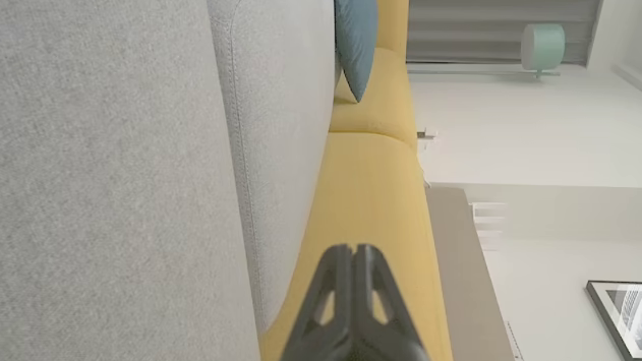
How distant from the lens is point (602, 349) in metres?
1.586

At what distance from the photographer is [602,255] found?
2.060 m

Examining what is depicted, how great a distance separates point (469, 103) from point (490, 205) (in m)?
1.040

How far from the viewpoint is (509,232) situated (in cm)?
217.2

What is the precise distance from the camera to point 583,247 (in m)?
2.118

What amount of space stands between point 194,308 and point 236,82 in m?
0.349

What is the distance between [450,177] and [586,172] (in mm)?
629

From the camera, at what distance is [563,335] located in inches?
65.09

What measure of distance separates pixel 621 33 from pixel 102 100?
418.9 centimetres

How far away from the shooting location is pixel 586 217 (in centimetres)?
210.3

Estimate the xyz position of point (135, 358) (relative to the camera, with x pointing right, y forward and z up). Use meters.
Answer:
(-0.097, 0.258, -0.093)

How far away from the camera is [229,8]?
617 mm

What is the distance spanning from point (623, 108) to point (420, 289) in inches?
101.41

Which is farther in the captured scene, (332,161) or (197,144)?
(332,161)

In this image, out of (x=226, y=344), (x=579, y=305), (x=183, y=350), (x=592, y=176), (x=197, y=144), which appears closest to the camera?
(x=183, y=350)

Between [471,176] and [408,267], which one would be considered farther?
[471,176]

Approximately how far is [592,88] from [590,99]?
0.249 metres

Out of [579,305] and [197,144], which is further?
[579,305]

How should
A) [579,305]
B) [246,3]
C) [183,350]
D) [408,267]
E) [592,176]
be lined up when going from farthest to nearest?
1. [592,176]
2. [579,305]
3. [408,267]
4. [246,3]
5. [183,350]

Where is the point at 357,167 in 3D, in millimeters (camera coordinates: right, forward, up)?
(113, 1522, 39)

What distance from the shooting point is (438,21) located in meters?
3.688

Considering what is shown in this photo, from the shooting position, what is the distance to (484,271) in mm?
1566

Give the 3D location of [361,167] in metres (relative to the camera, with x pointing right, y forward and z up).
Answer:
(0.126, 1.524, 0.040)
